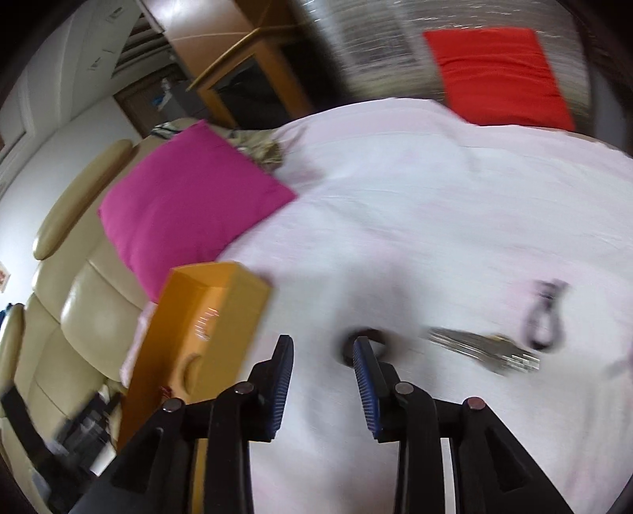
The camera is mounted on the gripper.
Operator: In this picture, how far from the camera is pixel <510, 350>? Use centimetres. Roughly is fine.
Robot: 15 cm
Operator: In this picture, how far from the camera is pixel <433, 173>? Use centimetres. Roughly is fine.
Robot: 33 cm
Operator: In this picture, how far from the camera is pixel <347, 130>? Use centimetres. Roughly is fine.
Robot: 47 cm
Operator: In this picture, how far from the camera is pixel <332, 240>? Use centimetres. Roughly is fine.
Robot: 33 cm
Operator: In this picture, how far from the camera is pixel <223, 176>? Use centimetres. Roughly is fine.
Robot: 44 cm
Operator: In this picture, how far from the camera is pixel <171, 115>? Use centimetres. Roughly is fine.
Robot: 264 cm
